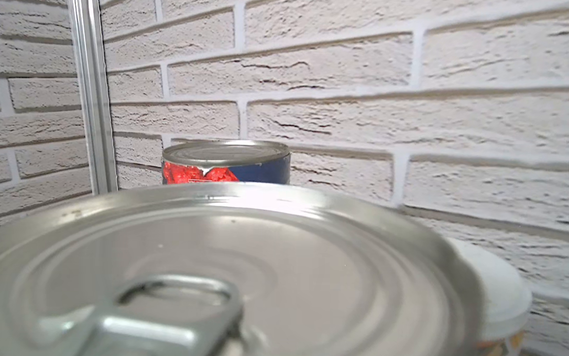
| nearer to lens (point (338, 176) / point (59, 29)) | Point (338, 176) |
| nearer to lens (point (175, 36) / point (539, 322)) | Point (539, 322) |
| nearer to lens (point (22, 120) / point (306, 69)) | Point (306, 69) |
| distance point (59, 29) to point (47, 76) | 72mm |
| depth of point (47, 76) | 505mm |
